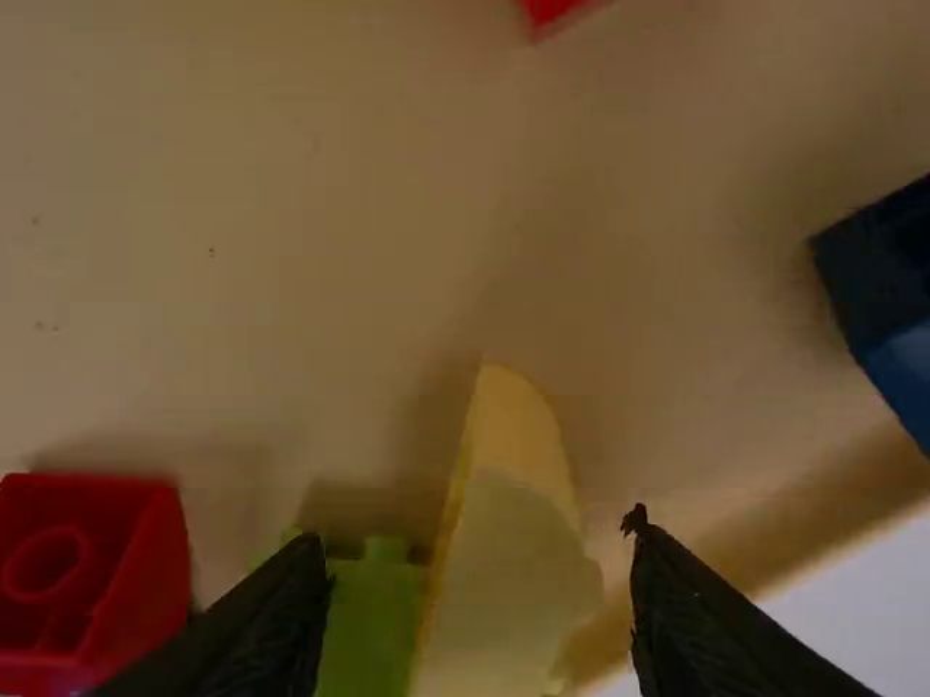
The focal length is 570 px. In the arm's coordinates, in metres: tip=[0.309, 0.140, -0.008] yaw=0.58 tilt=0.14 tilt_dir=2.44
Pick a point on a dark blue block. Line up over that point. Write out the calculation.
Dark blue block: at (887, 291)
Where the gripper would land: (480, 559)
Offset right in the picture ≈ 0.051 m
Offset up in the picture ≈ 0.048 m
Picture right, in the arm's axes = (cos(yaw), sin(yaw)) = (cos(0.58), sin(0.58)) = (0.836, 0.548)
Picture up, in the arm's axes = (-sin(yaw), cos(yaw)) = (-0.548, 0.836)
Move = offset right · picture right + offset up · picture up = 0.051 · (0.836, 0.548) + 0.048 · (-0.548, 0.836) = (0.016, 0.068) m
Target = tip + move = (0.309, 0.140) + (0.016, 0.068) = (0.325, 0.208) m
Length of the move = √(0.016² + 0.068²) = 0.070 m
Already lined up (within 0.02 m)? 0.070 ≥ 0.02, so no
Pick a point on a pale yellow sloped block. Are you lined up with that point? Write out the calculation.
Pale yellow sloped block: at (509, 581)
Where the gripper would land: (480, 559)
Offset right in the picture ≈ 0.005 m
Offset up in the picture ≈ 0.009 m, ignoring height (the point only appears below the landing spot because of the viewpoint)
Picture right, in the arm's axes = (cos(yaw), sin(yaw)) = (cos(0.58), sin(0.58)) = (0.836, 0.548)
Picture up, in the arm's axes = (-sin(yaw), cos(yaw)) = (-0.548, 0.836)
Move = offset right · picture right + offset up · picture up = 0.005 · (0.836, 0.548) + 0.009 · (-0.548, 0.836) = (-0.001, 0.010) m
Target = tip + move = (0.309, 0.140) + (-0.001, 0.010) = (0.308, 0.150) m
Length of the move = √((-0.001)² + 0.010²) = 0.010 m
Lined up (within 0.02 m)? 0.010 < 0.02, so yes
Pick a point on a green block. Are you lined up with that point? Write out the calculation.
Green block: at (364, 625)
Where the gripper would land: (480, 559)
Offset right in the picture ≈ -0.021 m
Offset up in the picture ≈ -0.015 m
Picture right, in the arm's axes = (cos(yaw), sin(yaw)) = (cos(0.58), sin(0.58)) = (0.836, 0.548)
Picture up, in the arm's axes = (-sin(yaw), cos(yaw)) = (-0.548, 0.836)
Move = offset right · picture right + offset up · picture up = -0.021 · (0.836, 0.548) + (-0.015) · (-0.548, 0.836) = (-0.009, -0.024) m
Target = tip + move = (0.309, 0.140) + (-0.009, -0.024) = (0.300, 0.116) m
Length of the move = √((-0.009)² + (-0.024)²) = 0.026 m
Lined up (within 0.02 m)? 0.026 ≥ 0.02, so no
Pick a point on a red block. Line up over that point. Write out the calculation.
Red block: at (95, 574)
Where the gripper would land: (480, 559)
Offset right in the picture ≈ -0.068 m
Offset up in the picture ≈ -0.005 m
Picture right, in the arm's axes = (cos(yaw), sin(yaw)) = (cos(0.58), sin(0.58)) = (0.836, 0.548)
Picture up, in the arm's axes = (-sin(yaw), cos(yaw)) = (-0.548, 0.836)
Move = offset right · picture right + offset up · picture up = -0.068 · (0.836, 0.548) + (-0.005) · (-0.548, 0.836) = (-0.054, -0.041) m
Target = tip + move = (0.309, 0.140) + (-0.054, -0.041) = (0.255, 0.099) m
Length of the move = √((-0.054)² + (-0.041)²) = 0.068 m
Already lined up (within 0.02 m)? 0.068 ≥ 0.02, so no
